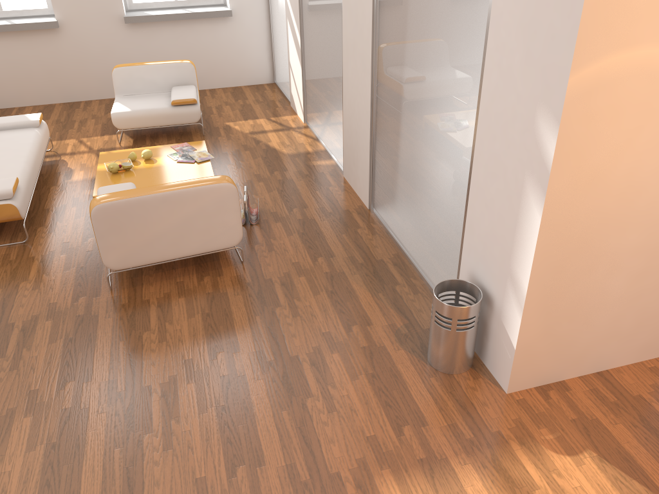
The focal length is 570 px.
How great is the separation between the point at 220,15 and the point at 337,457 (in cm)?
632

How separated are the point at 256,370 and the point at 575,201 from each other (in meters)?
1.81

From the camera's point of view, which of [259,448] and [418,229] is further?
[418,229]

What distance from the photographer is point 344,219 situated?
456cm

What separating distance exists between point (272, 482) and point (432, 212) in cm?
183

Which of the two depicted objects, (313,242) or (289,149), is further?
(289,149)

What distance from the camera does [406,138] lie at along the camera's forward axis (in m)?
3.73

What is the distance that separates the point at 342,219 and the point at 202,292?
1356 mm

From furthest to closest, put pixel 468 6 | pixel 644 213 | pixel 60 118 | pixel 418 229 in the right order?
1. pixel 60 118
2. pixel 418 229
3. pixel 468 6
4. pixel 644 213

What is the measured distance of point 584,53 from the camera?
6.75 feet

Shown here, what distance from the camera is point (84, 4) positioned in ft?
22.7

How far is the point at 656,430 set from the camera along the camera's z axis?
2.71m

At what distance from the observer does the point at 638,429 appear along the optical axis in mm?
2716

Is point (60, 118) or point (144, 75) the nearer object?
point (144, 75)

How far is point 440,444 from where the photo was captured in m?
2.66

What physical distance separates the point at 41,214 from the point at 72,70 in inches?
131

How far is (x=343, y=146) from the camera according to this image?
5.11 metres

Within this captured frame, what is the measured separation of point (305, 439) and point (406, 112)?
2.10m

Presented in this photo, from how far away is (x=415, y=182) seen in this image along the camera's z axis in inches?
146

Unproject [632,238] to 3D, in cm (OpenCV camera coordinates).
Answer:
(138, -4, 261)

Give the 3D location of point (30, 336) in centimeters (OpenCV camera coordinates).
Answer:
(-178, 53, 339)

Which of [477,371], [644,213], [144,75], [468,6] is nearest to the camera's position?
[644,213]

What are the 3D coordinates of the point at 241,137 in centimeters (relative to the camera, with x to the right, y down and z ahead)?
(-95, -119, 620)
